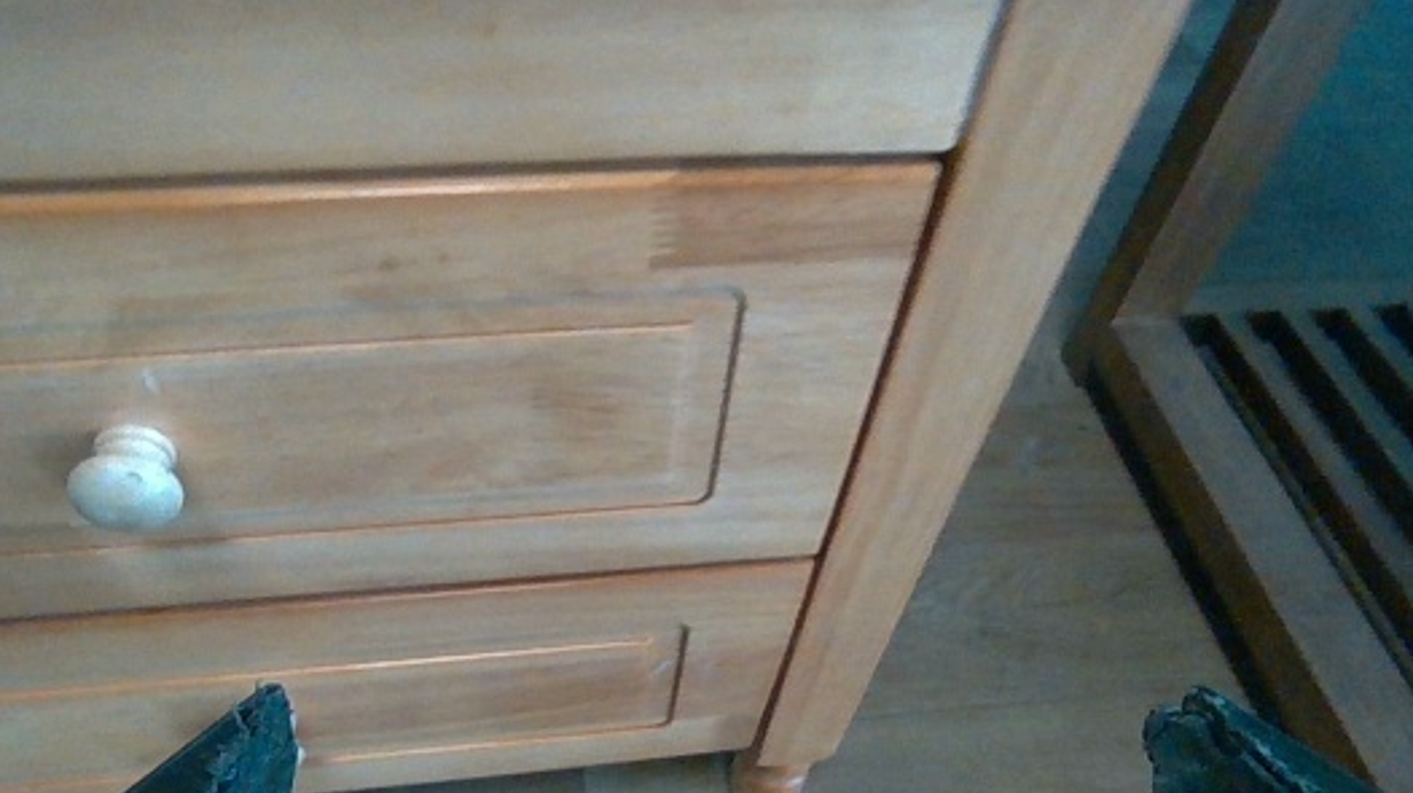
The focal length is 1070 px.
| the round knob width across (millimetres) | 23 |
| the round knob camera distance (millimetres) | 245 |
